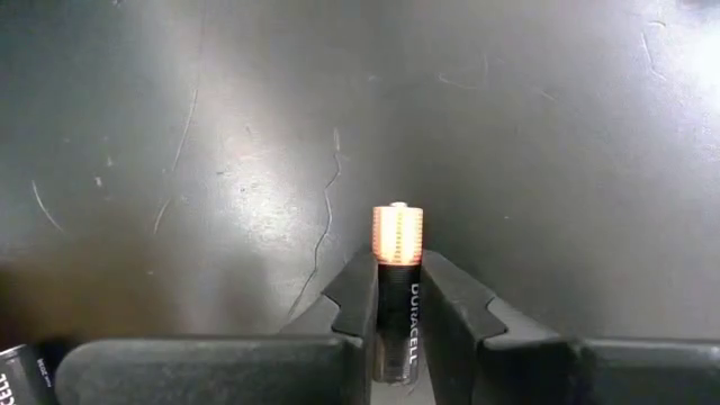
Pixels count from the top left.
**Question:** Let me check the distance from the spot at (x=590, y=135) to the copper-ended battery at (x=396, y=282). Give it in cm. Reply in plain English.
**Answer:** About 6.3 centimeters, straight-line.

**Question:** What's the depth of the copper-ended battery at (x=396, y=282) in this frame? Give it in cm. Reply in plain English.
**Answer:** About 9.5 centimeters from the camera.

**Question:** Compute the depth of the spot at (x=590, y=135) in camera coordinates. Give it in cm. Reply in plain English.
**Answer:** 9.4 centimeters, roughly.

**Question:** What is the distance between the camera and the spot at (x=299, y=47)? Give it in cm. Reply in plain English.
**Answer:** Looks like 10.2 centimeters.

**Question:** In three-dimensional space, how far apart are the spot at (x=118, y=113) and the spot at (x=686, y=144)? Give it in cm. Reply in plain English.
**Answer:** Estimated: 15.6 centimeters.

